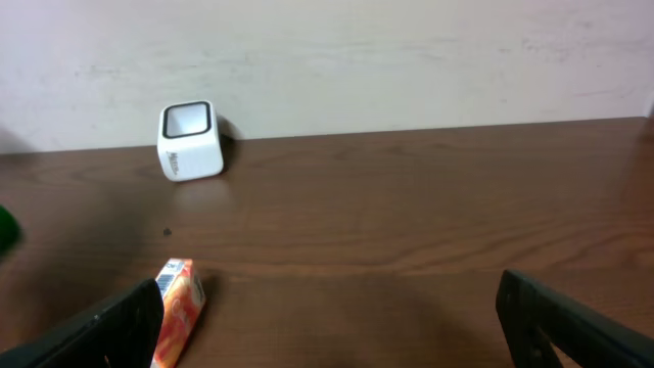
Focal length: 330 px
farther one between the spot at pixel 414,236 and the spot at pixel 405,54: the spot at pixel 405,54
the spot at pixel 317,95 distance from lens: 560 millimetres
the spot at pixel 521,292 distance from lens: 86 millimetres
